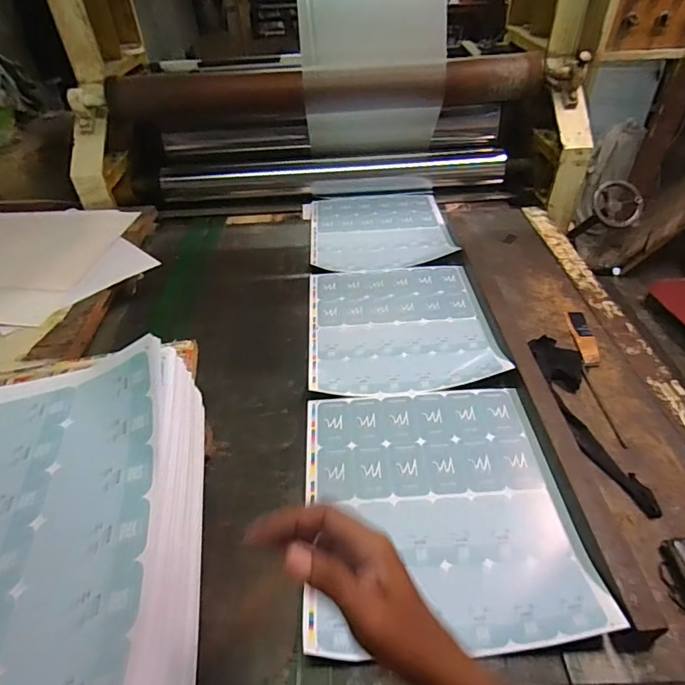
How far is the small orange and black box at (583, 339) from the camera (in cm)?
91.8
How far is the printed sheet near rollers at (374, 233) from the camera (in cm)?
126.9
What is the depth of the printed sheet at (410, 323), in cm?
96.6
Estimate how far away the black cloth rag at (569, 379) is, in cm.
76.5
